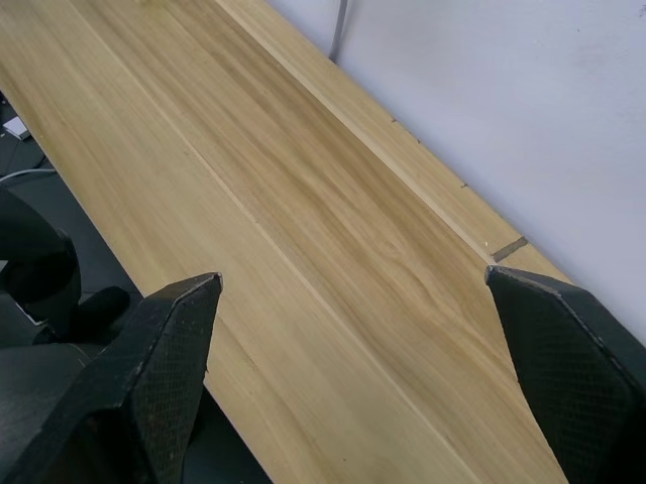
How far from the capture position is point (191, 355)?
80 millimetres

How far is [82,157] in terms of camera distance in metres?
0.309

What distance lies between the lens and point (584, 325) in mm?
68

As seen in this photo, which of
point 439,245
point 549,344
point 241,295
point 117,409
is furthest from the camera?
point 439,245

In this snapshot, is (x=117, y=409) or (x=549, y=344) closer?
(x=117, y=409)

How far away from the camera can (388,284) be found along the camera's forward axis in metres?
0.314

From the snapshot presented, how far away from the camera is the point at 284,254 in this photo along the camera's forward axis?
30.6 centimetres

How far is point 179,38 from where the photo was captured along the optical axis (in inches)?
15.46

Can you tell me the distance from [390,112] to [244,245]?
0.237 metres

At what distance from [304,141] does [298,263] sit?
0.407ft

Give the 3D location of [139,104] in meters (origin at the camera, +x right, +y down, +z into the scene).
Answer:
(-0.166, -0.125, 0.344)

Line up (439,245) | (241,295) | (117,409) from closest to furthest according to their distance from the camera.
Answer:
(117,409), (241,295), (439,245)

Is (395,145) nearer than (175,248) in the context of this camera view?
No

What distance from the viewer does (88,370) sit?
0.061 meters

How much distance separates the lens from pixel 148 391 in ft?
0.202

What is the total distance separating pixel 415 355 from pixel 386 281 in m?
0.060

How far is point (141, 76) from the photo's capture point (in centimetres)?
36.0

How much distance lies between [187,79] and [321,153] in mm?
148

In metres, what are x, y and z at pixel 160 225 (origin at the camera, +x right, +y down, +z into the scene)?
(-0.125, -0.015, 0.296)

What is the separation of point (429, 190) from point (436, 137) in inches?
2.79

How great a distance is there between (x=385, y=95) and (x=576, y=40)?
0.642ft

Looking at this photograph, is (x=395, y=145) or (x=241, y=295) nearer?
(x=241, y=295)

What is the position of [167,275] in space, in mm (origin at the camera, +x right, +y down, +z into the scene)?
(-114, 22, 279)
